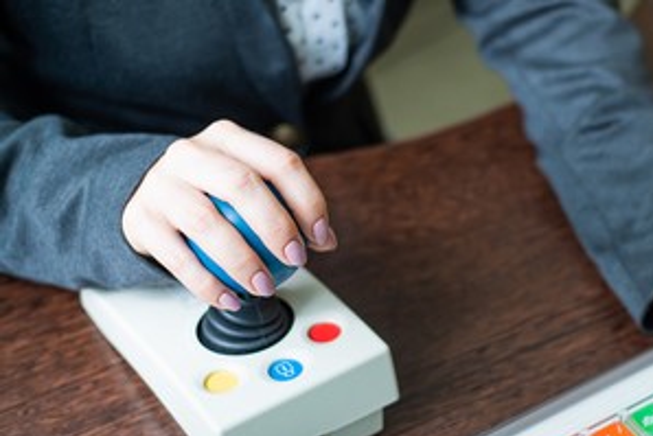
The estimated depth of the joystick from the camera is 0.866 m.
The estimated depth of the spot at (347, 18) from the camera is 1.161 m.
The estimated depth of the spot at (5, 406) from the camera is 0.918 m.
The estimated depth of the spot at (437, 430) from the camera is 0.919 m.
